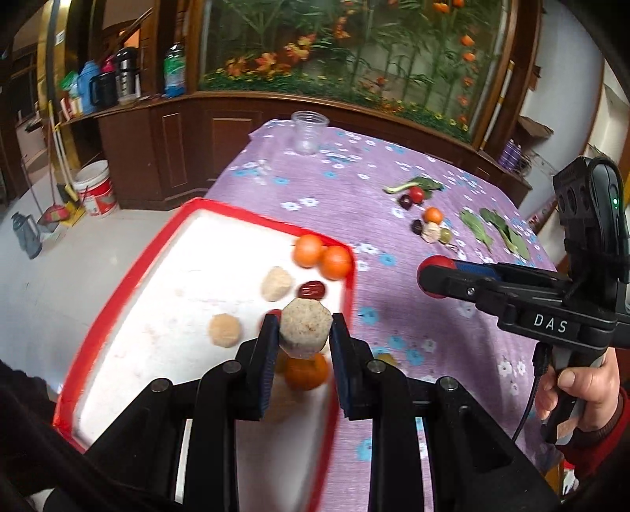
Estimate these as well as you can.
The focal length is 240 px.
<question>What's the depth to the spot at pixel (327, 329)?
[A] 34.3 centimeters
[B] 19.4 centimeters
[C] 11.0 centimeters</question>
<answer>C</answer>
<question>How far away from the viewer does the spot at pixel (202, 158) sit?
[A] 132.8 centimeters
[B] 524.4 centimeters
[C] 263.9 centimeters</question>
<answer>A</answer>
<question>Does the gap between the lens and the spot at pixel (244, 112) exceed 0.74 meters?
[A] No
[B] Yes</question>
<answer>B</answer>
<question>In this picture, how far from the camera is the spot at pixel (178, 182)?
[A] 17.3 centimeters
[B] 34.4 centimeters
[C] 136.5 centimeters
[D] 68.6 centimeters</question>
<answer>C</answer>
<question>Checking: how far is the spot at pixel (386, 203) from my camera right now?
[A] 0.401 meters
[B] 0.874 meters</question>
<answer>A</answer>
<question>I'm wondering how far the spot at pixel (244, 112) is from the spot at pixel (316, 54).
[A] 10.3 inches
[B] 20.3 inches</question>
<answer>B</answer>
